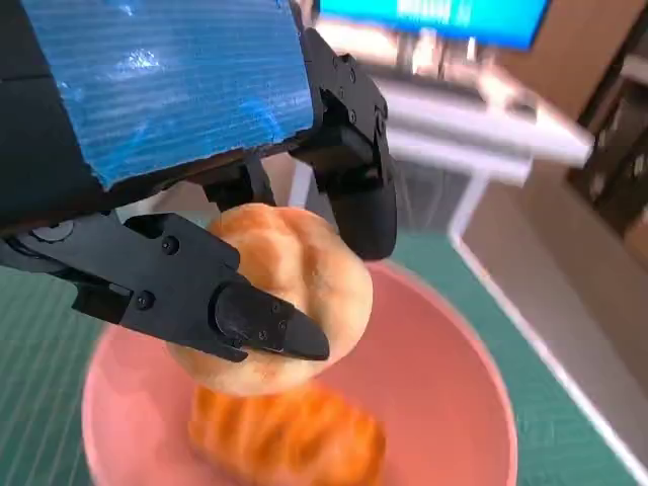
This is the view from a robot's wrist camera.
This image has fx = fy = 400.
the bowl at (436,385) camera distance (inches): 9.2
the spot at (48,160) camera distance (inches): 1.9
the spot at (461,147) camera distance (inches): 39.0
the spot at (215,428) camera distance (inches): 7.6
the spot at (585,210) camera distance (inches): 108.3
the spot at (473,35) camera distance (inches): 37.8
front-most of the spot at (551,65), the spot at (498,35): spot at (498,35)
